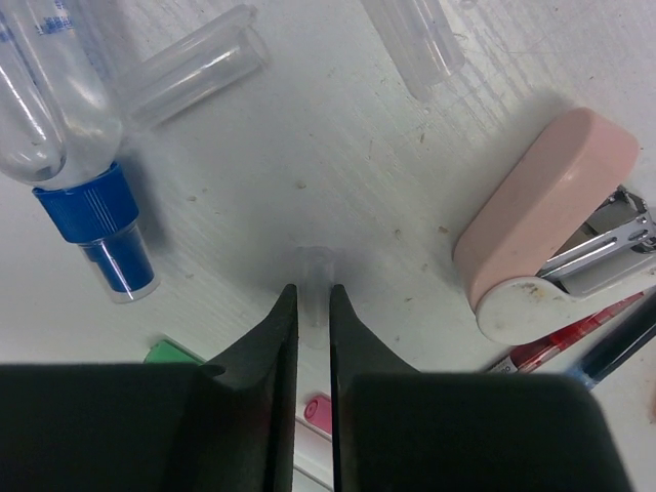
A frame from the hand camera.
Prompt: Relative to the pink stapler near (533, 205), how far back does the surface at (162, 188) sit, in centimeters?
Response: The surface at (162, 188) is farther from the camera than the pink stapler near (533, 205) by 2.3 centimetres.

Prompt: Depth to the surface at (29, 43), please. (Unit: centimeters)
Response: Looking through the camera, the surface at (29, 43) is about 9.0 centimetres away.

Prompt: What depth would a depth sensor at the camera report for the surface at (139, 190), in centimeters?
Response: Seen from the camera, the surface at (139, 190) lies at a depth of 13.1 centimetres.

Prompt: Which has the lower depth value, the surface at (509, 355) or the surface at (621, 198)?
Response: Depth-wise, of the surface at (509, 355) and the surface at (621, 198), the nearer is the surface at (621, 198).

Prompt: What's the distance to the blue-capped tube near (87, 195) from the camera position, in centimeters?
Response: From the lens, the blue-capped tube near (87, 195) is about 10.6 centimetres away.

Prompt: So how far away from us is the surface at (54, 167) in this picture, in centimeters?
Response: Along the camera's viewing axis, the surface at (54, 167) is 10.1 centimetres out.

Prompt: i need the depth for the surface at (420, 216)
(Unit: centimeters)
Response: The surface at (420, 216) sits 13.4 centimetres from the camera.

Prompt: How much distance lies between the pink stapler near (533, 205) and the surface at (162, 188), point to point, in centimeters?
Response: The direct distance between the pink stapler near (533, 205) and the surface at (162, 188) works out to 11.3 centimetres.

